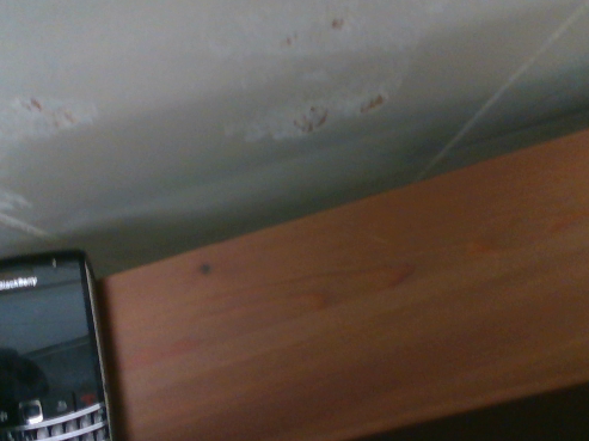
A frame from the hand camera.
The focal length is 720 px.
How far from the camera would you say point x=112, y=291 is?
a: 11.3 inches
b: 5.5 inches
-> a
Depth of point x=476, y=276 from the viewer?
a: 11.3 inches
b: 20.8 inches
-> a
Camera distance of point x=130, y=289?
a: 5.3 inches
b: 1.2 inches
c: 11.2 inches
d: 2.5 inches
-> c
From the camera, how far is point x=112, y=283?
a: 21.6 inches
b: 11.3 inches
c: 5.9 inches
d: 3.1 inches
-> b
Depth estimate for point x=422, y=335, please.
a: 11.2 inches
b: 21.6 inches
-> a
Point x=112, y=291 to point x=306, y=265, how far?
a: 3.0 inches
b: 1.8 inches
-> a
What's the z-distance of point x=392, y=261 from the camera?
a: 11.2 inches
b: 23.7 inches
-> a
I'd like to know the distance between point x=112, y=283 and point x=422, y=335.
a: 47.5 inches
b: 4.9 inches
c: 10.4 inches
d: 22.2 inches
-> b
